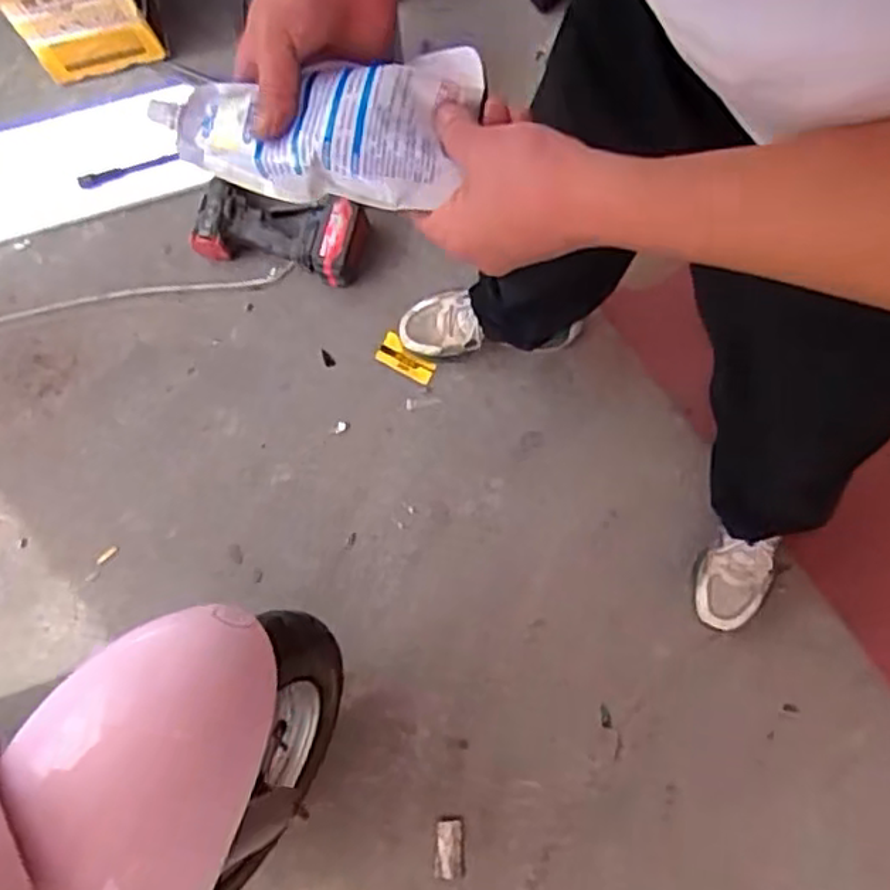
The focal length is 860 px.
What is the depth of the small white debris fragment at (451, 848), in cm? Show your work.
Opposite edges: (449, 816), (449, 881)
Physical span: about 8.9 cm
Apparent span = 881 - 816 = 65 px
Distance from the camera = focal length * physical span / apparent span = 860 * 8.9 / 65 = 117.8 cm
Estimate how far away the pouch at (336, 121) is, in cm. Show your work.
Opposite edges: (149, 119), (484, 82)
Physical span: about 19.1 cm
Apparent span = sqrt((484 - 149)^2 + (119 - 82)^2) = 337 px
Distance from the camera = focal length * physical span / apparent span = 860 * 19.1 / 337 = 48.7 cm
